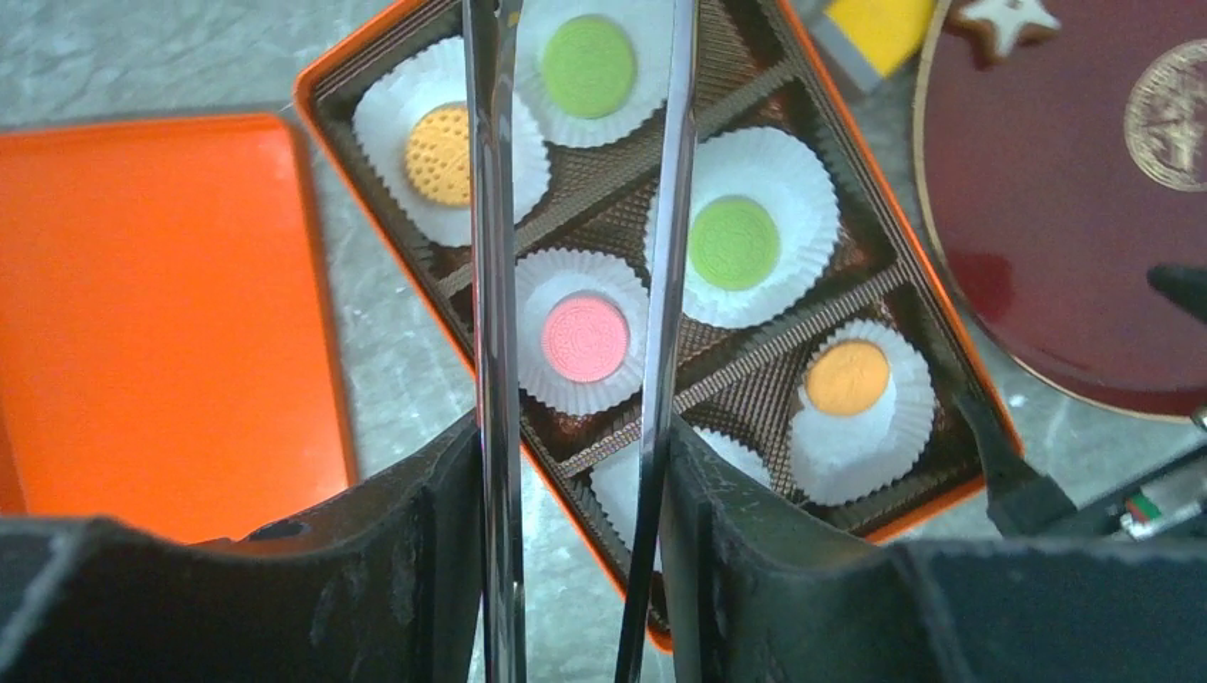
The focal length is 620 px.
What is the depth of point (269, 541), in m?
0.069
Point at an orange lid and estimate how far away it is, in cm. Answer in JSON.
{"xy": [174, 427], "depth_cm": 34.7}
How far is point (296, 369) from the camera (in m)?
0.338
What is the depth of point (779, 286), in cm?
31.0
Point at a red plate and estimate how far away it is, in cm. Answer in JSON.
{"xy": [1062, 205], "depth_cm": 31.3}
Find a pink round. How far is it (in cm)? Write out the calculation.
Location: (584, 335)
Endpoints: (541, 338), (628, 338)
Apparent size = 628 - 541 = 87 px
Real size ~ 4.5 cm
Depth = focal length * real size / apparent size = 620 * 4.5 / 87 = 32.1 cm
